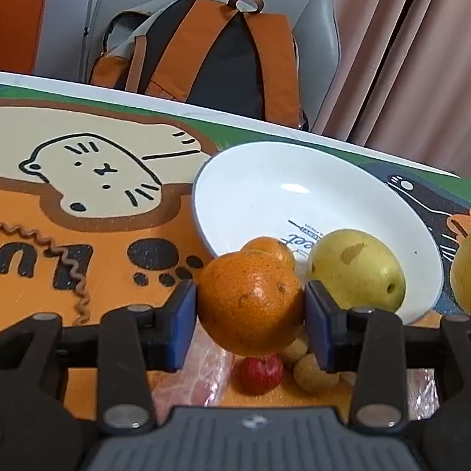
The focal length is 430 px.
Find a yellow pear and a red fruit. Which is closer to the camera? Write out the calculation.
Yellow pear: at (358, 266), depth ≈ 25.5 cm
Red fruit: at (257, 373), depth ≈ 23.1 cm
Compare the depths: 23.1 < 25.5
Closer to the camera: red fruit
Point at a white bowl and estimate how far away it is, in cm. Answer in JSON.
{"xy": [257, 183], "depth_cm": 37.0}
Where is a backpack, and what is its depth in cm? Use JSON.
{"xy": [211, 49], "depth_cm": 70.1}
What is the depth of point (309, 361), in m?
0.242
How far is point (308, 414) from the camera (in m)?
0.061
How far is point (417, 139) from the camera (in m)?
1.850
